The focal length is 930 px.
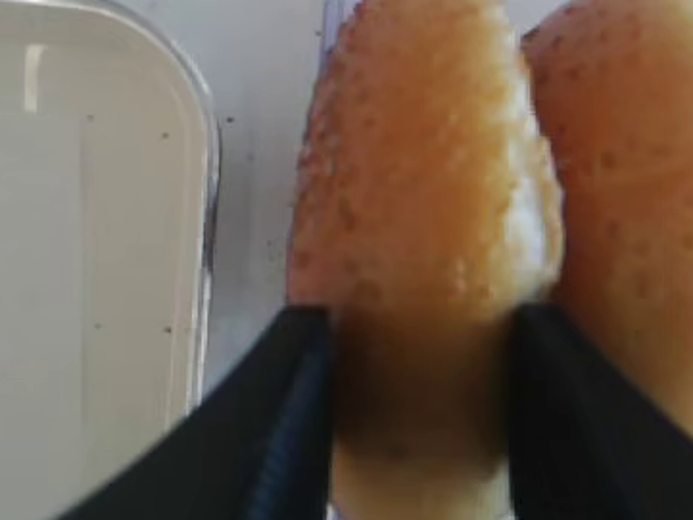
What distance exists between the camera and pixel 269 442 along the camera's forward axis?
8.8 cm

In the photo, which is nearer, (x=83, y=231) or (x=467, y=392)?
(x=467, y=392)

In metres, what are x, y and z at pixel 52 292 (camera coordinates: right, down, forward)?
(-0.065, 0.007, 0.218)

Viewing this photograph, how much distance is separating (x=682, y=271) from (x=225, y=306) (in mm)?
124

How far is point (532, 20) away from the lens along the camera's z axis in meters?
0.201

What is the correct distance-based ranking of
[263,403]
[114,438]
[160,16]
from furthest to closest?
[114,438], [160,16], [263,403]

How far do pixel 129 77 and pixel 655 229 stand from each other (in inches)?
5.15

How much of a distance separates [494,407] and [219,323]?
11.4 cm

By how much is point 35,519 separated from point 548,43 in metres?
0.164

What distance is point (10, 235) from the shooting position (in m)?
0.216

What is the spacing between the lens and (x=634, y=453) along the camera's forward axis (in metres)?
0.083

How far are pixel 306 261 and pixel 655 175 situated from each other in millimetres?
46

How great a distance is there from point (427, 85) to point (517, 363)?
3.5 cm

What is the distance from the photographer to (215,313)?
0.218 meters

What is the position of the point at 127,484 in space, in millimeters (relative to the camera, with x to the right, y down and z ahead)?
(-18, 18, 81)

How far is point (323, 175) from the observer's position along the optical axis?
0.121 meters

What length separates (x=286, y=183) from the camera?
0.693 ft

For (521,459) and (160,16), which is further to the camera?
(160,16)

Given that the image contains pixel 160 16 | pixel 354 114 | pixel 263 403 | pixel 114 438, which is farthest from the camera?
pixel 114 438

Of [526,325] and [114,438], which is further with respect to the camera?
[114,438]

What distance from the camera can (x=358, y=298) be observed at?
0.113m

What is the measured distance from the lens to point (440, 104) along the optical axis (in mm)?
111

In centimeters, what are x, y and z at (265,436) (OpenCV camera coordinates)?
(-0.7, 1.6, 8.9)
